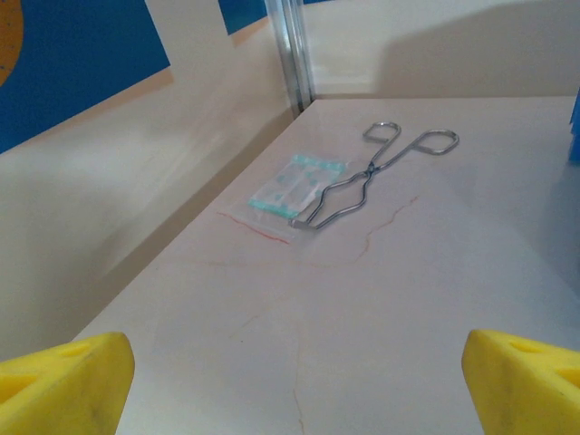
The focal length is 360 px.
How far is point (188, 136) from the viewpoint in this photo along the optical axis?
1.338 feet

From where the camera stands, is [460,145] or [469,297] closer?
[469,297]

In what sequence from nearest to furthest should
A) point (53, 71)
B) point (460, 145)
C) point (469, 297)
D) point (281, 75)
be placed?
point (469, 297) → point (53, 71) → point (460, 145) → point (281, 75)

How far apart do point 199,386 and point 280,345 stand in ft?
0.182

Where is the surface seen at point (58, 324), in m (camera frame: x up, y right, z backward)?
(-0.094, -0.203, -0.309)

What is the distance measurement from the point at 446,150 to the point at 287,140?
0.195 meters

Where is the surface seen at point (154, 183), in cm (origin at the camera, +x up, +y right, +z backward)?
(3.5, -14.4, -37.6)

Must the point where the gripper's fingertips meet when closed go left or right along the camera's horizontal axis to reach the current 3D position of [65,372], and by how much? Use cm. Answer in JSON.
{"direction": "left", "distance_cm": 4.6}

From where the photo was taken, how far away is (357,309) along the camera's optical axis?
0.787 feet

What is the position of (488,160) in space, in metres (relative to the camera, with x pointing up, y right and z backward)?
(0.054, 0.191, -0.340)

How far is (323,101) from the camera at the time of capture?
54.6 cm

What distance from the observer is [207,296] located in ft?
0.911

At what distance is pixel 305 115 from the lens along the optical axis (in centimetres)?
51.7

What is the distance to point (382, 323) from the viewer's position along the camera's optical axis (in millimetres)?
228

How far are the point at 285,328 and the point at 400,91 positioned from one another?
0.414 meters

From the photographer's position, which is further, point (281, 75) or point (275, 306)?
point (281, 75)

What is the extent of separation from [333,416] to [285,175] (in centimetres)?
25.0

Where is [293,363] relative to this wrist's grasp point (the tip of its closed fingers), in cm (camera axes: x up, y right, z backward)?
(-5.6, 0.0, -12.5)

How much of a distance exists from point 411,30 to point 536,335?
40.8 cm

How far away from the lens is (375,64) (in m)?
0.512

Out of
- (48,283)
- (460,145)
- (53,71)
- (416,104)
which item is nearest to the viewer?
(53,71)

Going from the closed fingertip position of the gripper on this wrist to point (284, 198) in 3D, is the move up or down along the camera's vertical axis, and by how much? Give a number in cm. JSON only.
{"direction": "up", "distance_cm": 5.3}

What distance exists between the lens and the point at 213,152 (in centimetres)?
44.7

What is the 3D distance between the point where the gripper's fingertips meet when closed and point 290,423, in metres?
0.125

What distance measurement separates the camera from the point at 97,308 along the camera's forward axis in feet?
1.108

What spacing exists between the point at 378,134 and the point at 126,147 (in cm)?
27.8

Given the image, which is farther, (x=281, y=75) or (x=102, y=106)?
(x=281, y=75)
